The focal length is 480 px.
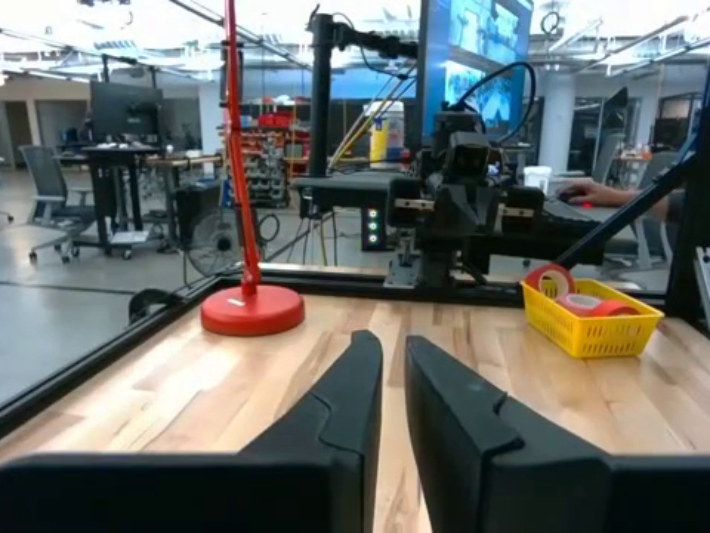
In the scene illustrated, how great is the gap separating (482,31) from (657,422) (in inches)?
38.68

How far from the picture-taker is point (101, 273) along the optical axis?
11.229ft

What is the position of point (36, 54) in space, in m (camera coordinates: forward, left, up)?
(4.696, 3.176, 2.114)

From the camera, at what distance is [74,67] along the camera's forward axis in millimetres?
4733

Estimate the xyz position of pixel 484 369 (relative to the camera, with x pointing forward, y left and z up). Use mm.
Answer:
(535, -144, -115)

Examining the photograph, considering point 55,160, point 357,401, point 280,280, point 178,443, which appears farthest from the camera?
point 55,160

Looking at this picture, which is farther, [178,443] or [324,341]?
[324,341]

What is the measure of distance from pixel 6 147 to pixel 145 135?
7.202ft

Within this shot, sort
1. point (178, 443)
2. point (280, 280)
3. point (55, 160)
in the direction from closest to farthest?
point (178, 443) → point (280, 280) → point (55, 160)

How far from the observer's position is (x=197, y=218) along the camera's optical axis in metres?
3.69

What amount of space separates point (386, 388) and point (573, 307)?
28.3 cm

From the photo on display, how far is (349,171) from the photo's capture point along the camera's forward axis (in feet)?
4.54

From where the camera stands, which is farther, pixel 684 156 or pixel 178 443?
pixel 684 156

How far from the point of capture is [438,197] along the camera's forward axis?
0.58 metres

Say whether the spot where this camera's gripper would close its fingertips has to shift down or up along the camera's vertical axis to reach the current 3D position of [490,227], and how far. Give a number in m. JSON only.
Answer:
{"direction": "up", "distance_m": 0.069}

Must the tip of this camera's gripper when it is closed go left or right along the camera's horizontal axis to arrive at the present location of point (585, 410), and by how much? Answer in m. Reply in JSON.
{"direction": "right", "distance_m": 0.209}

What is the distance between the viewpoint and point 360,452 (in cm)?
6.1

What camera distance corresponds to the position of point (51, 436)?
41.4 centimetres

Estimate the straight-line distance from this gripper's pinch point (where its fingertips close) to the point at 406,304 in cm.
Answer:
62.9

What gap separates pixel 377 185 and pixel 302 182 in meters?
0.20

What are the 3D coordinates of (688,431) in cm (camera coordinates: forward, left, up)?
(42.0, -29.4, -14.5)

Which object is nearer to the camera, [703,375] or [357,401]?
[357,401]

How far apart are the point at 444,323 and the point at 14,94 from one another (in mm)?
5789

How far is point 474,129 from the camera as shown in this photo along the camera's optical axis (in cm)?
61.5

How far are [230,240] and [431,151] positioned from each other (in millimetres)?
2915

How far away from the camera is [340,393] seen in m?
0.08

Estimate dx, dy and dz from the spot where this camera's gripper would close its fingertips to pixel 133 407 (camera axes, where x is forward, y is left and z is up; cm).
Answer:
(34.6, 22.2, -11.6)
